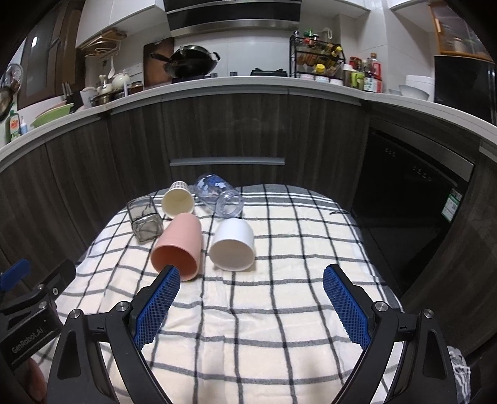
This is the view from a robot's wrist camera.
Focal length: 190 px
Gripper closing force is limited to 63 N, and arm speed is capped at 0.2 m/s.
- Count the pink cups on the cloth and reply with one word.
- One
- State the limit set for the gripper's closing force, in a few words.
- 63 N
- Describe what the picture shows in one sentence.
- A gripper with blue pads reaches toward a group of cups and other drinkware on a checked cloth, with dark kitchen cabinets and a cluttered counter behind.
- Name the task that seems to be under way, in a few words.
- Picking up or arranging cups
- Before I do anything, I need to know how wide the white cup at (233,245) is. In metres, please. Round it. Format: JSON
- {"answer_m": 0.06}
- Quick one: the white cup at (233,245) or the cream cup at (177,199), which is farther out from the camera? Format: JSON
- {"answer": "cream cup"}
